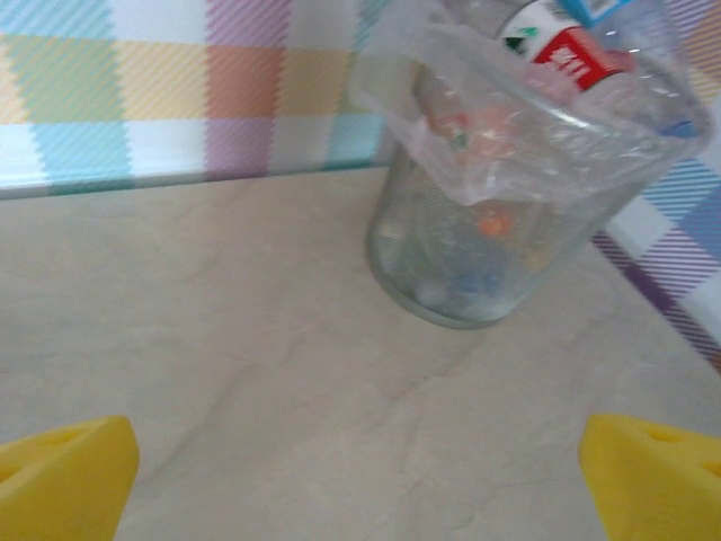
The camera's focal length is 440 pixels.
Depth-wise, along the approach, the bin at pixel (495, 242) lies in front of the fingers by 31.5 centimetres.
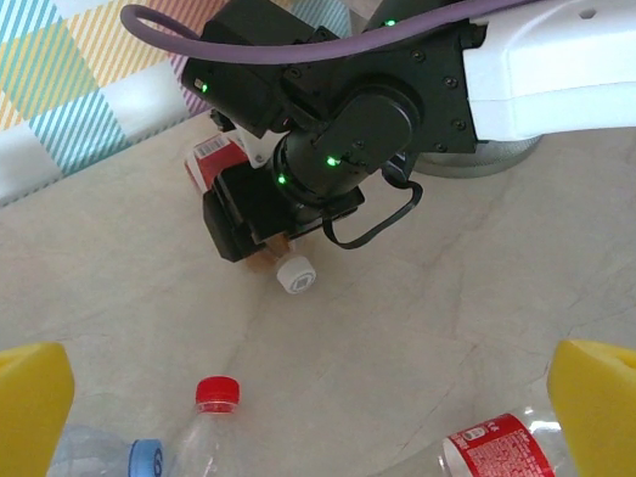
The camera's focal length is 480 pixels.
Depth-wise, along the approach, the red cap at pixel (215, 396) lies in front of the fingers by 17.2 centimetres.
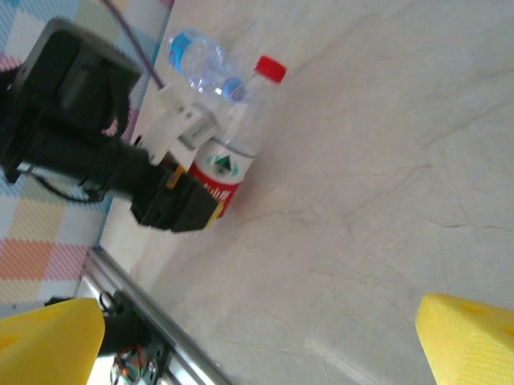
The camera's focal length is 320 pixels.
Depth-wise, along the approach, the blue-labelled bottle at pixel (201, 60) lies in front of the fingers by 43.4 centimetres.
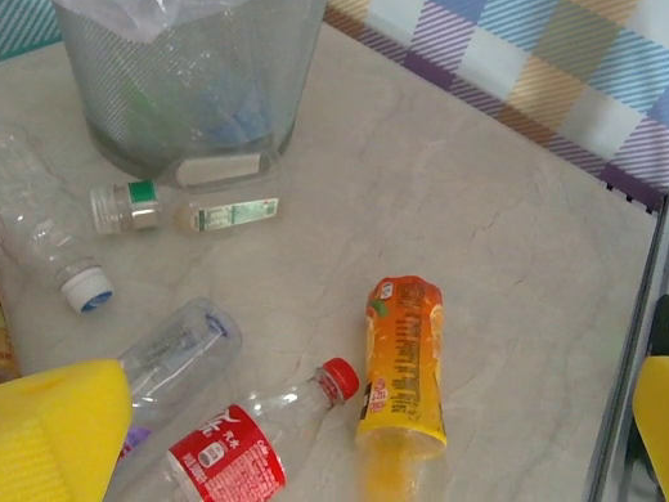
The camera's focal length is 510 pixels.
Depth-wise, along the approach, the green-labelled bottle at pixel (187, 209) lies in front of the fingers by 32.4 centimetres.
